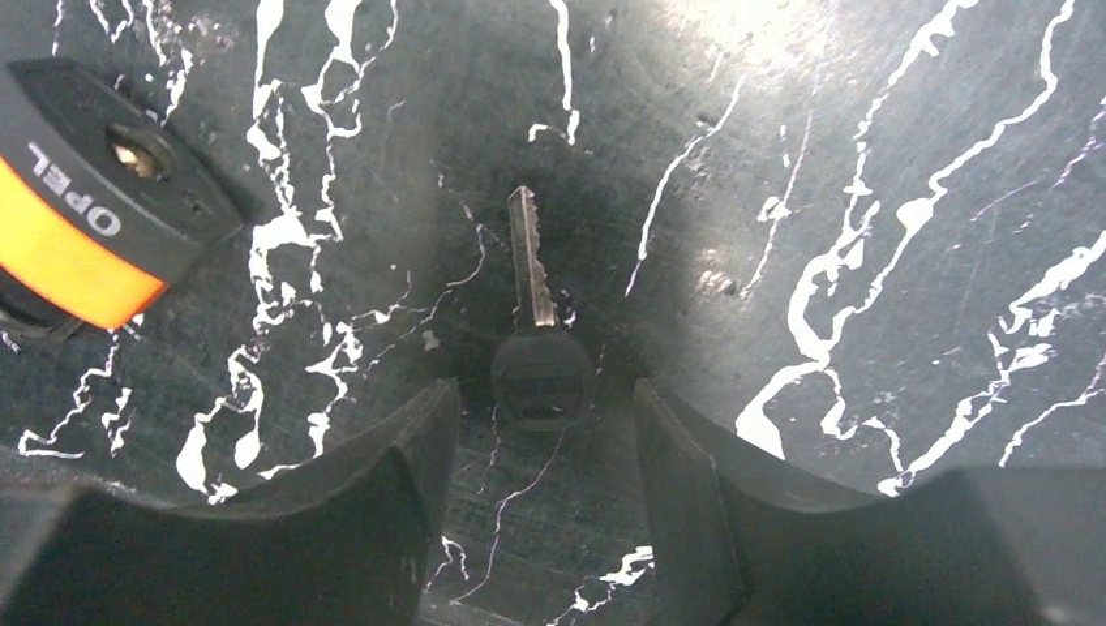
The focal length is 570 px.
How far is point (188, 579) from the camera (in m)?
0.042
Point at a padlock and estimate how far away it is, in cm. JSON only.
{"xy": [116, 209], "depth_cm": 11.0}
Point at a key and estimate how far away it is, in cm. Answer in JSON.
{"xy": [543, 371], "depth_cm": 14.8}
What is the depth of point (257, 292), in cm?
14.4
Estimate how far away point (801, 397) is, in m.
0.151
